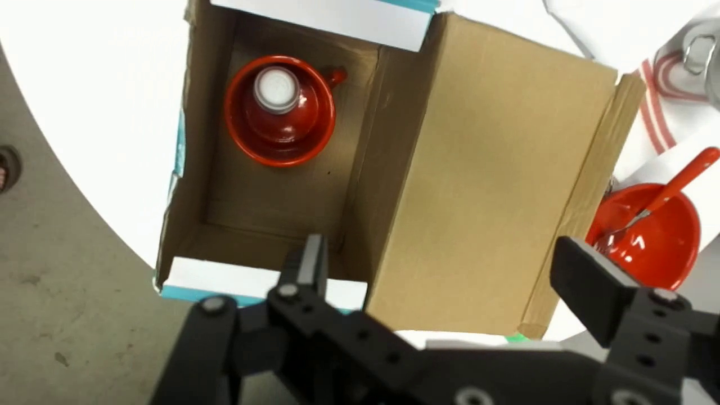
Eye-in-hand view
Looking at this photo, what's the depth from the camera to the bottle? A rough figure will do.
35 cm from the camera.
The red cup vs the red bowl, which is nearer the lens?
It's the red cup.
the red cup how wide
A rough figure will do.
9 cm, roughly.
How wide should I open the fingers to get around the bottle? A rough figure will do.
My estimate is 4 cm.
